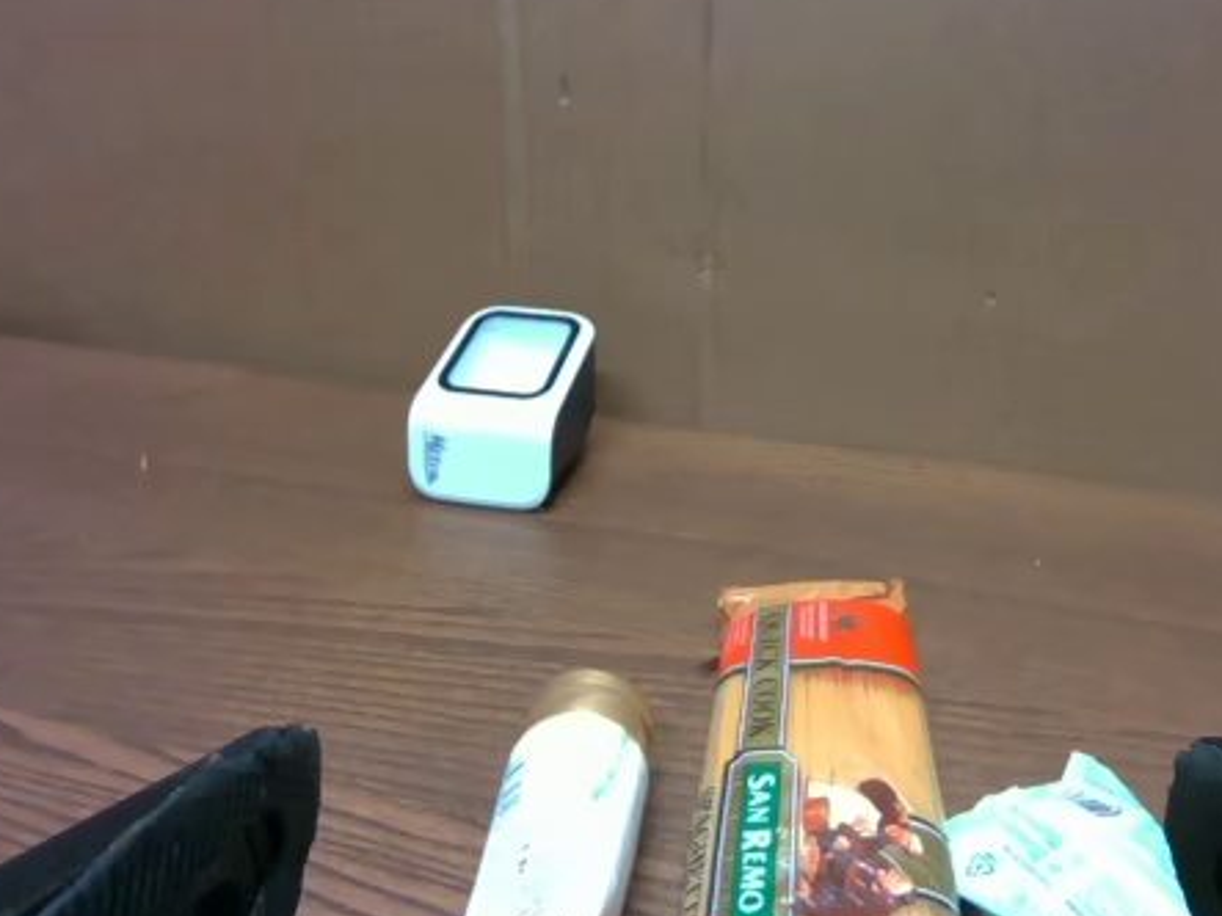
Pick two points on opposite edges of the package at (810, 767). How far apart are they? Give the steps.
Real span ~ 7.9 cm
Edge pixels: (707, 767), (933, 767)
Span in the image = 933 - 707 = 226 px
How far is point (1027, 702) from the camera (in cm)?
39.6
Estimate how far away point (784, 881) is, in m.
0.258
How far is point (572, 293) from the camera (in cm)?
65.0
